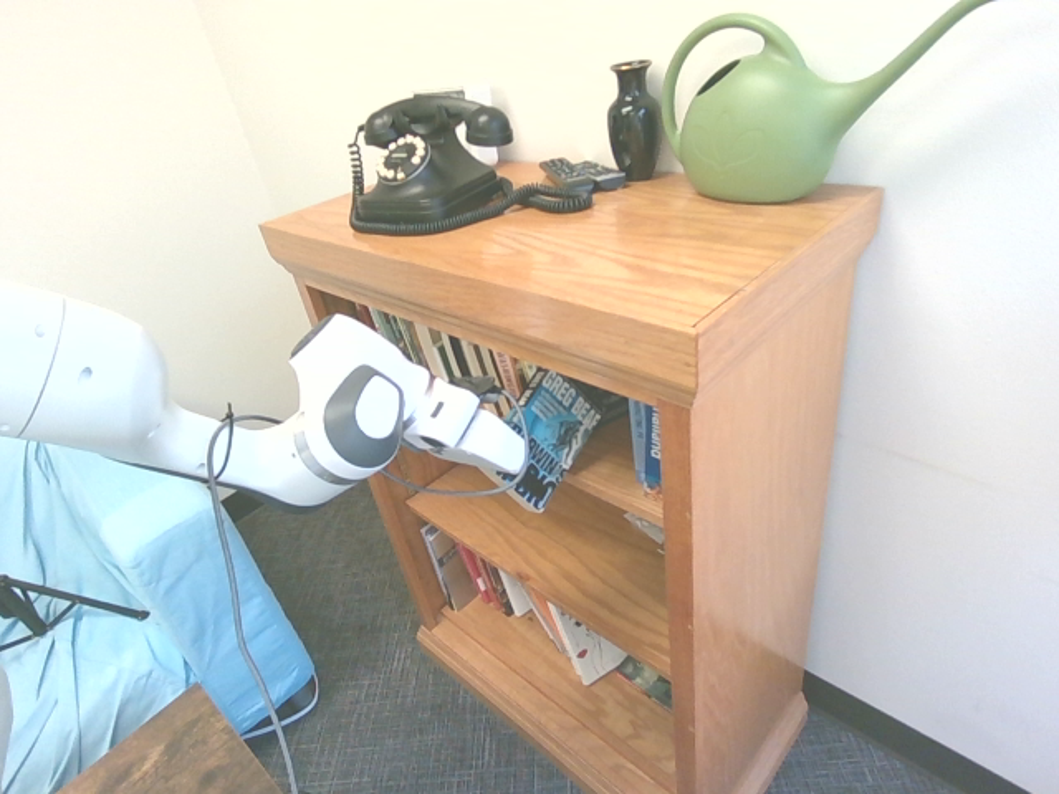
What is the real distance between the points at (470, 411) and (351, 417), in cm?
13.4
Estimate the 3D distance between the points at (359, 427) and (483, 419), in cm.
14.2
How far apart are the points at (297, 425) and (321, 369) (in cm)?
6.0
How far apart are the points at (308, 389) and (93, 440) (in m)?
0.192
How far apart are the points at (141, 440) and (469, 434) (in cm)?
30.3
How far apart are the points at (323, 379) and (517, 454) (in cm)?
21.8
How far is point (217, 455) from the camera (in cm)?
62.8
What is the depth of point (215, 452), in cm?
62.8
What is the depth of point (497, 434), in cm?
70.6
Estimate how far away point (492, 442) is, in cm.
70.3
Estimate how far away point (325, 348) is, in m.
0.654
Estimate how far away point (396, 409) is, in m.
0.654
